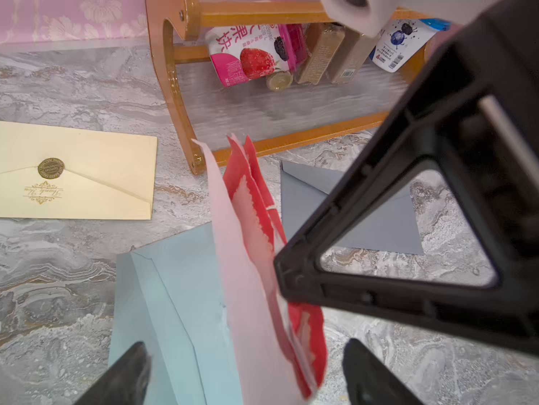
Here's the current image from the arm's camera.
Query: Give me the depth of the light blue envelope at (169, 293). Roughly is fine.
Result: Around 26 cm.
Query: Give me the depth of the grey envelope at (313, 181). Roughly is fine.
Result: Around 35 cm.
Query: Left/right offset of the grey envelope at (313, 181) with respect to the end effector? Roughly is fine.
Result: Right: 10 cm.
Query: To grab the light blue envelope at (169, 293), do I steer left or right?
Result: Left.
